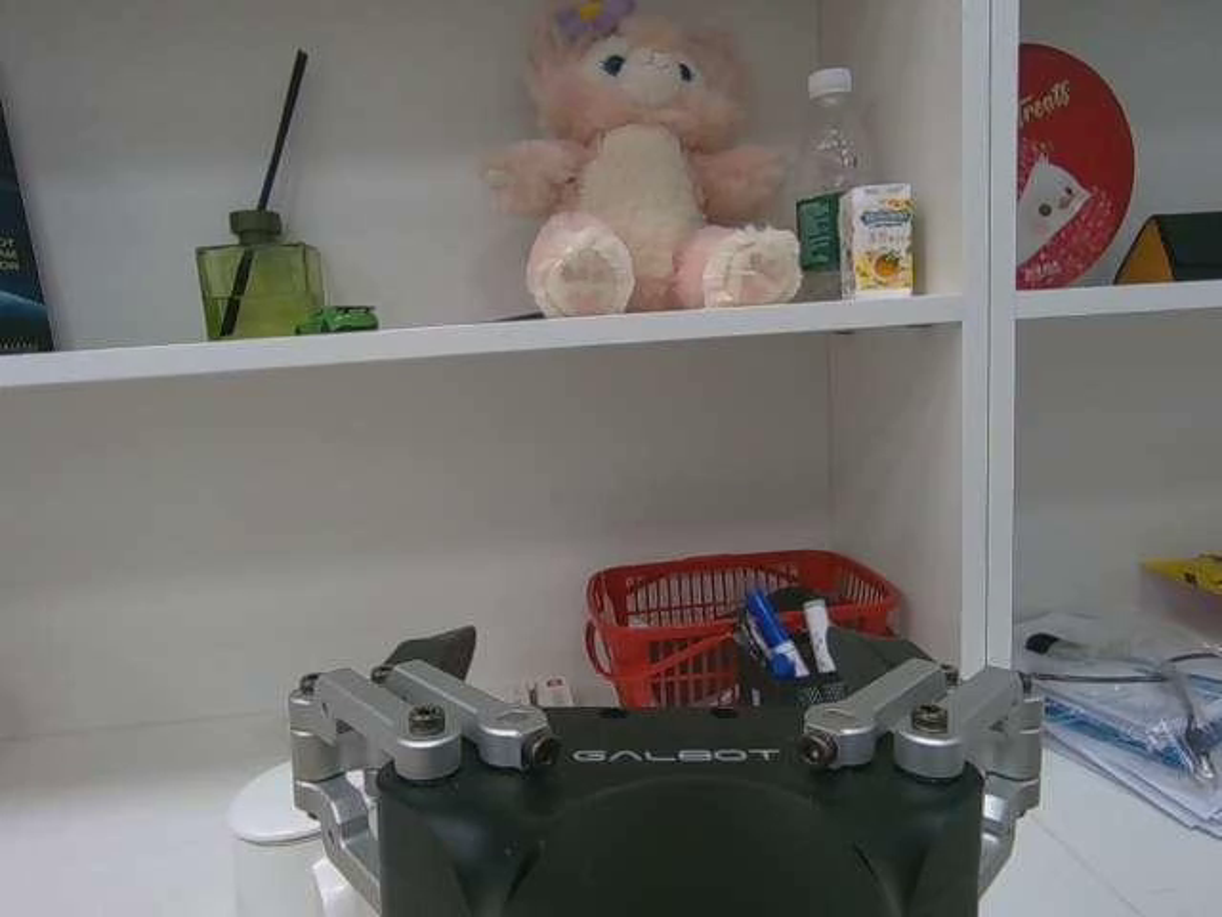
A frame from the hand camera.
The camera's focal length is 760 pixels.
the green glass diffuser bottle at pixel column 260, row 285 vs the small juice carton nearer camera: The small juice carton.
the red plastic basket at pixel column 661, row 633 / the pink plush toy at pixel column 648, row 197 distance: 33 cm.
